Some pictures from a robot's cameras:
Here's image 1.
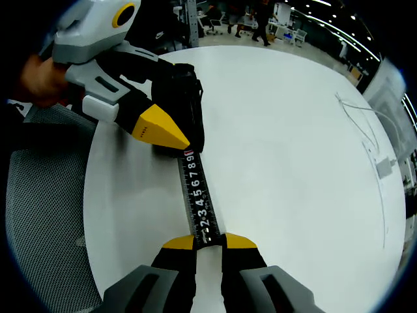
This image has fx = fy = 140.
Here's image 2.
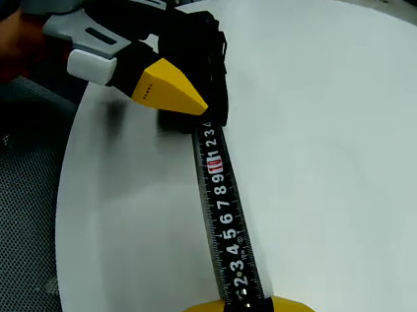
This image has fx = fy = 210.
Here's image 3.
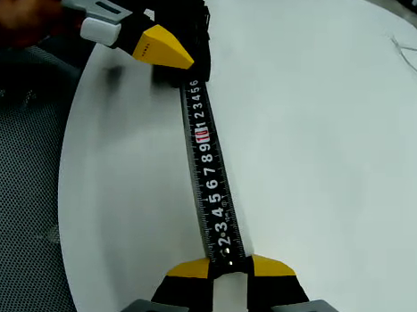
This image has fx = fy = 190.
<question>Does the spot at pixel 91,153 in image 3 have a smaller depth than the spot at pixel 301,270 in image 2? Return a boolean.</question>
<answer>false</answer>
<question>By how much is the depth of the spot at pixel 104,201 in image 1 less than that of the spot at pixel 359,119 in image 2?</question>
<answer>2.2 cm</answer>
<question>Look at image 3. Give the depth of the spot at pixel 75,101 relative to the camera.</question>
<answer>20.2 cm</answer>
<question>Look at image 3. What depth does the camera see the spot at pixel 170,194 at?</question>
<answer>14.1 cm</answer>
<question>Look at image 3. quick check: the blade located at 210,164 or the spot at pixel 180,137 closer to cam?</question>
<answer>the blade located at 210,164</answer>
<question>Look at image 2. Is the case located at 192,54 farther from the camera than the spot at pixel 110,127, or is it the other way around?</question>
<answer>the spot at pixel 110,127</answer>
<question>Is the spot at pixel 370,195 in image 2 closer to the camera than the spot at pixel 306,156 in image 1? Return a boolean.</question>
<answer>true</answer>
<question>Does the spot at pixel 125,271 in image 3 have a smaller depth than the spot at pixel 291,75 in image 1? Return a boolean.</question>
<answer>true</answer>
